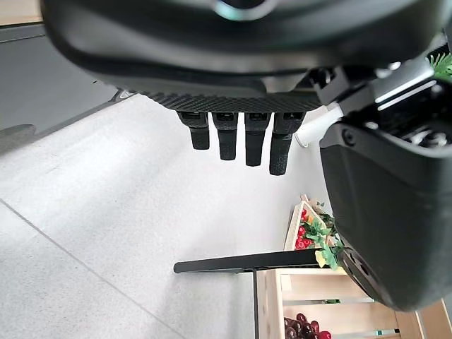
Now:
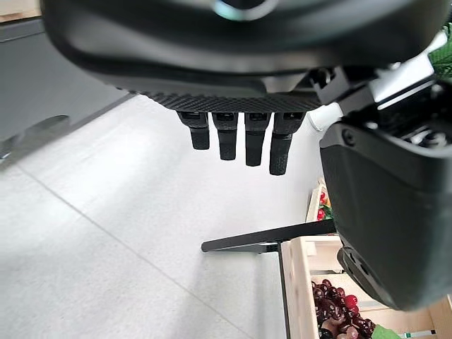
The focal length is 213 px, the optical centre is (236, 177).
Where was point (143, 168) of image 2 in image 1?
[115, 181]
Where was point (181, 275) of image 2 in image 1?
[148, 299]
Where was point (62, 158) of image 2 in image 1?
[23, 168]
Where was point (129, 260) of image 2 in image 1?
[90, 283]
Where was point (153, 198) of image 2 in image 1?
[124, 214]
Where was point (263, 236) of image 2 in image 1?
[239, 261]
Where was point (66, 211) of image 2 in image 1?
[22, 228]
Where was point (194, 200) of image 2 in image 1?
[170, 216]
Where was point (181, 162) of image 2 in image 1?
[159, 175]
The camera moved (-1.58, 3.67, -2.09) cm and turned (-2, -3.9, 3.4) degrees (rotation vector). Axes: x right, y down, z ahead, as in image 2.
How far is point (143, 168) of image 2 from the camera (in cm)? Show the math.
Same point in image 1: (115, 181)
Lens distortion: small
Corrected for the turn = (115, 181) rotated by (2, 3.9, -3.4) degrees = (134, 180)
Shift in y = 180 - 168 = 12 px
Pixels from centre = 180 - 177 = 3 px
Depth = (focal length * move down - pixels from centre * move ahead) / shift = (213 * 3.67 - 3 * (-2.09)) / 12 = (781.71 - (-6.27)) / 12 = 787.98 / 12 = 65.7 cm
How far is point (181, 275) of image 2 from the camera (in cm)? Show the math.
Same point in image 1: (148, 299)
Lens distortion: small
Corrected for the turn = (148, 299) rotated by (2, 3.9, -3.4) degrees = (173, 291)
Shift in y = 291 - 275 = 16 px
Pixels from centre = 291 - 177 = 114 px
Depth = (focal length * move down - pixels from centre * move ahead) / shift = (213 * 3.67 - 114 * (-2.09)) / 16 = (781.71 - (-238.26)) / 16 = 1019.97 / 16 = 63.7 cm
